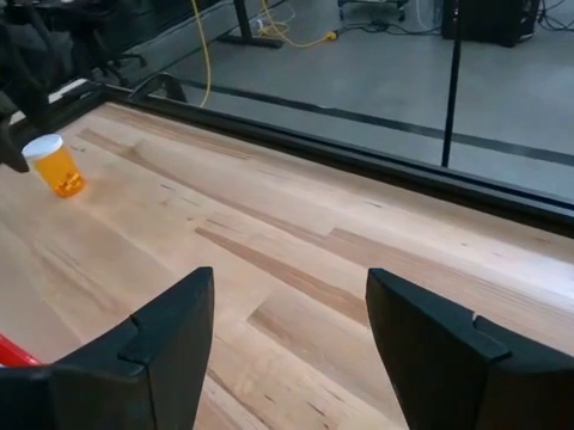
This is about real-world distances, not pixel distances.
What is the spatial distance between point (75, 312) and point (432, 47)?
2.881 meters

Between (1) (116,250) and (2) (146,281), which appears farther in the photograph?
(1) (116,250)

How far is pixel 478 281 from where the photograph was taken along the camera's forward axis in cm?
28.3

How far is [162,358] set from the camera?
63 mm

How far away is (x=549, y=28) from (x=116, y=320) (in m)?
3.136

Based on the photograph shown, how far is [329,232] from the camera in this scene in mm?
341

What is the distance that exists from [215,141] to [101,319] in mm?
261

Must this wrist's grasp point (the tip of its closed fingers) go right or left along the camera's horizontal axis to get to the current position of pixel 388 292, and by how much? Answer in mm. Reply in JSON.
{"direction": "right", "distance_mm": 21}

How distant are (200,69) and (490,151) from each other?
7.529 feet

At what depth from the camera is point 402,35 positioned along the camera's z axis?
9.538 ft

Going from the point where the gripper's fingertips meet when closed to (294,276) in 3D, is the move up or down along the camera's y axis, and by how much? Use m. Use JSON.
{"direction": "down", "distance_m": 0.031}

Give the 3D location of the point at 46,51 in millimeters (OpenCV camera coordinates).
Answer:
(-227, -154, 348)

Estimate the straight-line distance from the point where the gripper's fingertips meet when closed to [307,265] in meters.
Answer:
0.210

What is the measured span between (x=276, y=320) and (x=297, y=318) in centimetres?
1.5

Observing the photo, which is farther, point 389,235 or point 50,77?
point 50,77

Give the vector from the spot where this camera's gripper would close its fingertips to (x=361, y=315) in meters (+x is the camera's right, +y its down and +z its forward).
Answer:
(0.049, 0.053, 0.168)

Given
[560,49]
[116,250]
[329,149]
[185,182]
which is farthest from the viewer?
[560,49]

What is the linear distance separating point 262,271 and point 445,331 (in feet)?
0.842

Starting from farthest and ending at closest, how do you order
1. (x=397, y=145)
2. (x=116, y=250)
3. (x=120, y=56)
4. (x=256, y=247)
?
(x=120, y=56) → (x=397, y=145) → (x=116, y=250) → (x=256, y=247)

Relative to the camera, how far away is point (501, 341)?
0.222ft

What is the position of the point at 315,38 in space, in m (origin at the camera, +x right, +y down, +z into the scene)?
(0.217, -1.403, 3.105)

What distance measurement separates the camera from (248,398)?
9.73 inches

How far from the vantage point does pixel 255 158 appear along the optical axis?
0.446 metres

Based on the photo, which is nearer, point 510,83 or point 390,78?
point 510,83

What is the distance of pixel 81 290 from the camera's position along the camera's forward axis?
34.0 cm

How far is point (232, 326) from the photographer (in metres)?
0.287

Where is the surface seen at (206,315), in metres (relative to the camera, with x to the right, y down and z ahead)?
(-0.020, 0.024, 0.092)
